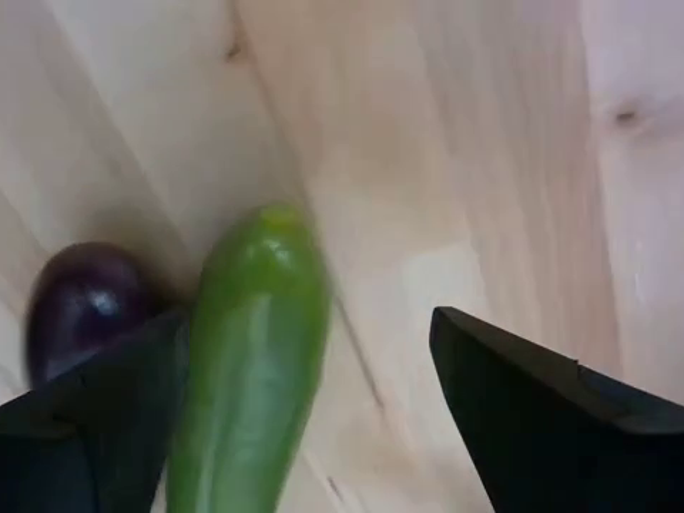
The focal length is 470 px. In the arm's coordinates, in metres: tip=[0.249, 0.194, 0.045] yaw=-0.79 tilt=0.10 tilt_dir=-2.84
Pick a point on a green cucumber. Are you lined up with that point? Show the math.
Green cucumber: pixel (251, 372)
Going straight down, the gripper lands at: (318, 284)
Error right in the image ~ -0.018 m
Error up in the image ~ -0.021 m
Image right, in the arm's axes = (cos(yaw), sin(yaw)) = (cos(-0.79), sin(-0.79)) = (0.704, -0.710)
Image up, in the arm's axes = (-sin(yaw), cos(yaw)) = (0.710, 0.704)
Move = error right * image right + error up * image up = -0.018 * (0.704, -0.710) + (-0.021) * (0.710, 0.704) = (-0.028, -0.002) m
Goal = tip + move = (0.249, 0.194) + (-0.028, -0.002) = (0.221, 0.192) m
Distance to move = sqrt((-0.028)**2 + (-0.002)**2) = 0.028 m
Lined up (within 0.02 m)? 0.028 >= 0.02, so no
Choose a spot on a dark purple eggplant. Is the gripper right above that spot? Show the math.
Dark purple eggplant: pixel (81, 308)
Going straight down, the gripper lands at: (318, 284)
Error right in the image ~ -0.066 m
Error up in the image ~ -0.007 m
Image right, in the arm's axes = (cos(yaw), sin(yaw)) = (cos(-0.79), sin(-0.79)) = (0.704, -0.710)
Image up, in the arm's axes = (-sin(yaw), cos(yaw)) = (0.710, 0.704)
Move = error right * image right + error up * image up = -0.066 * (0.704, -0.710) + (-0.007) * (0.710, 0.704) = (-0.051, 0.042) m
Goal = tip + move = (0.249, 0.194) + (-0.051, 0.042) = (0.198, 0.236) m
Distance to move = sqrt((-0.051)**2 + 0.042**2) = 0.066 m
Lined up (within 0.02 m)? 0.066 >= 0.02, so no
